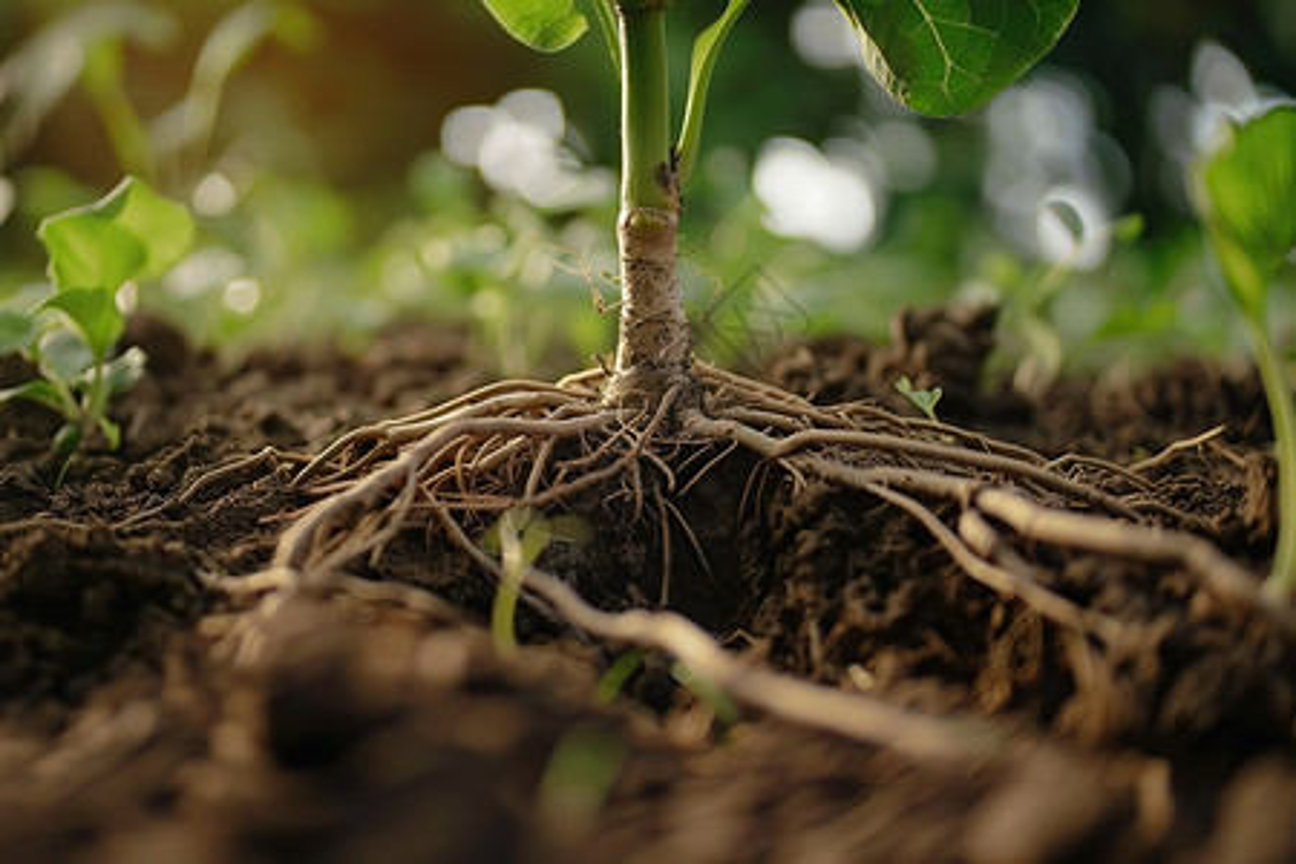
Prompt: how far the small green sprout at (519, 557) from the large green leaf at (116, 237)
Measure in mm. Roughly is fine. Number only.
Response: 165

